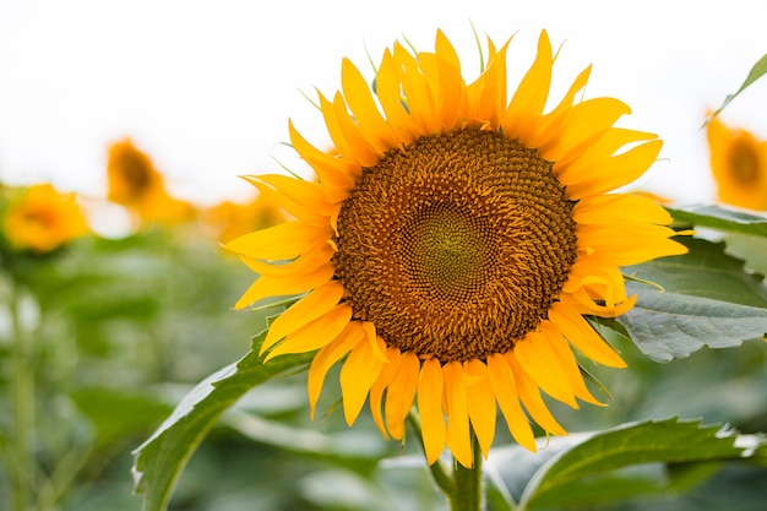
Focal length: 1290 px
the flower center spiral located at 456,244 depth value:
72.1 centimeters.
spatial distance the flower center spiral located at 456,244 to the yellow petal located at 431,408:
9.8 centimeters.
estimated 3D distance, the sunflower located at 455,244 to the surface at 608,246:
9.3 centimeters.
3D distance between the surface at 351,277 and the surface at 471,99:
11.7 centimeters.
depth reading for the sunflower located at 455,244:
72.1 centimeters.
